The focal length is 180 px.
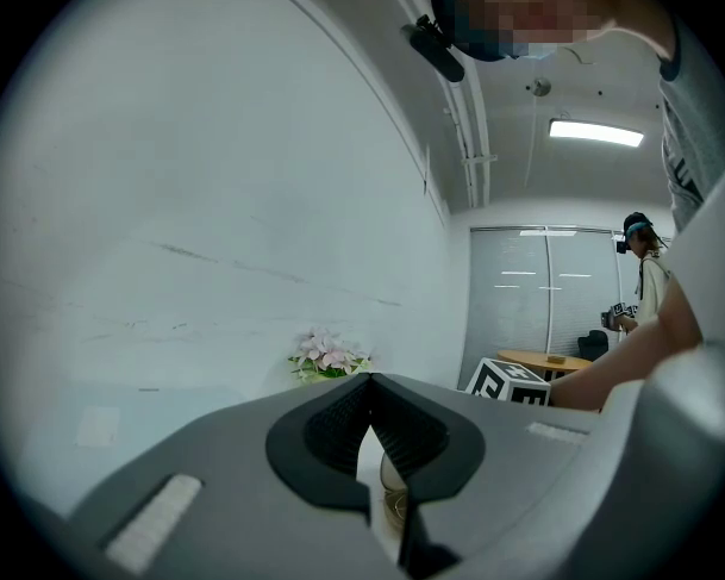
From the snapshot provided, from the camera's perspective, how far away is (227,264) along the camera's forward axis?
0.311 metres

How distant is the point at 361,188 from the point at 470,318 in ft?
7.630

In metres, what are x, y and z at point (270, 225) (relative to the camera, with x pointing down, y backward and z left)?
(-0.150, -0.381, 0.213)

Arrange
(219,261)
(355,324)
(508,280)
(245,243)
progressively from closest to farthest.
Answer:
(219,261) → (245,243) → (355,324) → (508,280)

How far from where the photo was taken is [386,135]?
786mm

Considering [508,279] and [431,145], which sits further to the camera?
[508,279]

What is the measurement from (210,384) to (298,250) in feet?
1.204

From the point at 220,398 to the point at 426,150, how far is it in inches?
86.60

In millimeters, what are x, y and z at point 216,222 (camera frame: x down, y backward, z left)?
(-132, -283, 285)

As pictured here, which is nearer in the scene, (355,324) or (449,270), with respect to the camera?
(355,324)

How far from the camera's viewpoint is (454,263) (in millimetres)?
2380

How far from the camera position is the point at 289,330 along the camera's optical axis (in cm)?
43.5

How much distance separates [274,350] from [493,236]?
2883mm

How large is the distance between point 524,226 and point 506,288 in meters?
0.925

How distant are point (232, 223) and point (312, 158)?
1.010 ft

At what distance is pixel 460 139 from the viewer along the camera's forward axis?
1.251 metres

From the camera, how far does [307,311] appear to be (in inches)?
18.93

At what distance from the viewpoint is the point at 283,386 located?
1.365 feet

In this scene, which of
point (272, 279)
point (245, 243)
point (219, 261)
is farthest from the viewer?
point (272, 279)

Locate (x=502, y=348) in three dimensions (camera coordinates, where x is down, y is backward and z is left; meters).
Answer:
(0.773, -1.952, -1.859)

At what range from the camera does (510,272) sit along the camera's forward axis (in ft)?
6.578

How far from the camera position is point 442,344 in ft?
6.708
